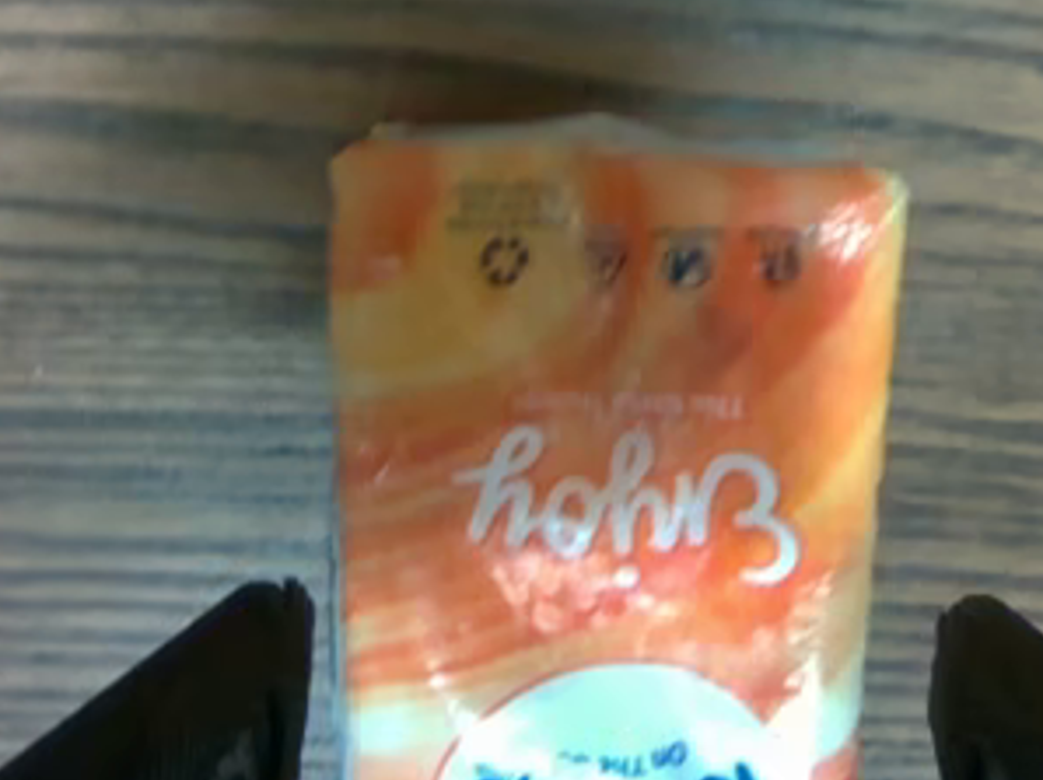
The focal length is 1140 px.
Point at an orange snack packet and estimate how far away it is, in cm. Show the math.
Location: (614, 292)
Edge pixels: (341, 493), (873, 493)
Size in pixels = 873 - 341 = 532 px
Real size: about 4.7 cm
Depth = focal length * real size / size in pixels = 1140 * 4.7 / 532 = 10.1 cm
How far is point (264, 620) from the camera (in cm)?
8.5
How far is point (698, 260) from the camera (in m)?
0.10
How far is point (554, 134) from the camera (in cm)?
12.4
